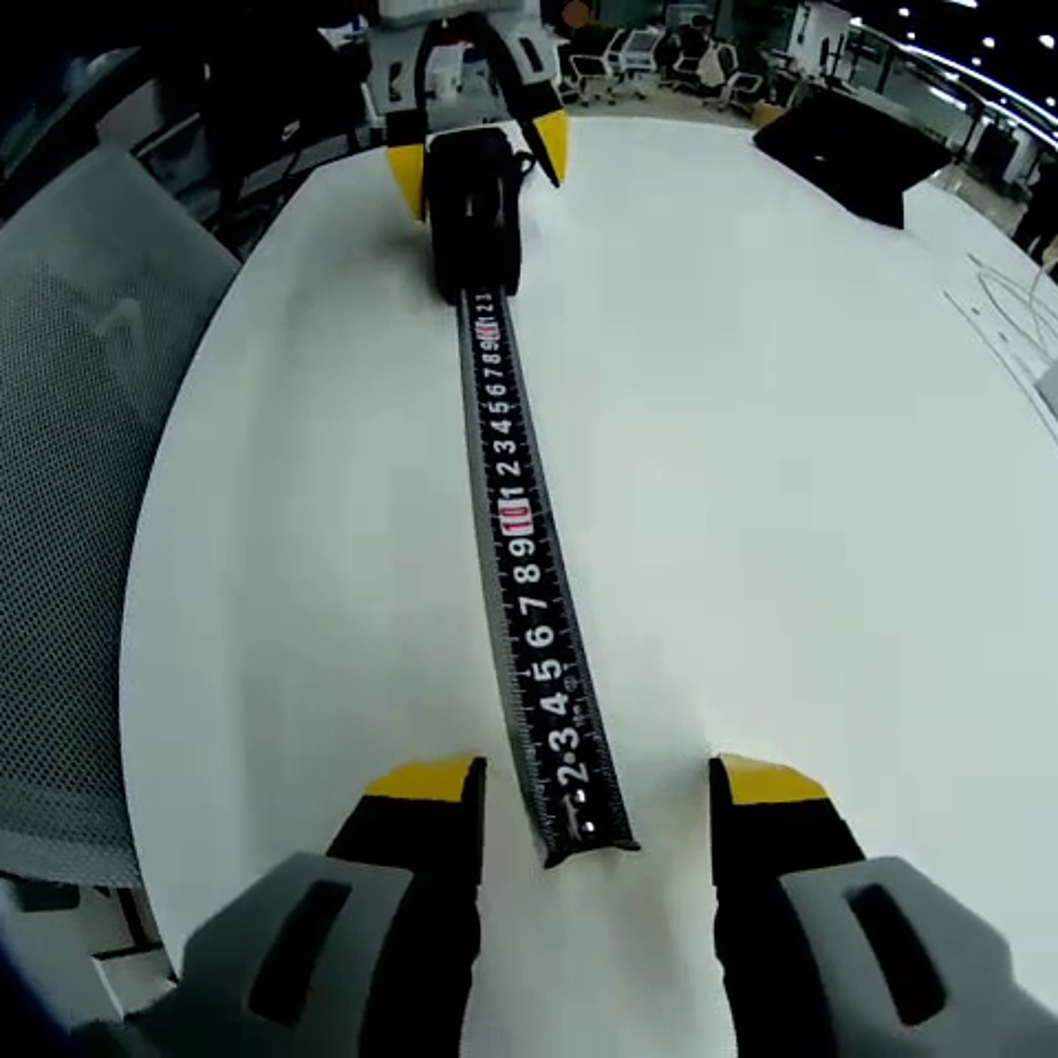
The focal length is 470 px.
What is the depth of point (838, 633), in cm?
14.5
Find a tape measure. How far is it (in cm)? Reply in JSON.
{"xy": [571, 792], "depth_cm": 11.1}
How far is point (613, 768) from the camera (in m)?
0.117
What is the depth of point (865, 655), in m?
0.142
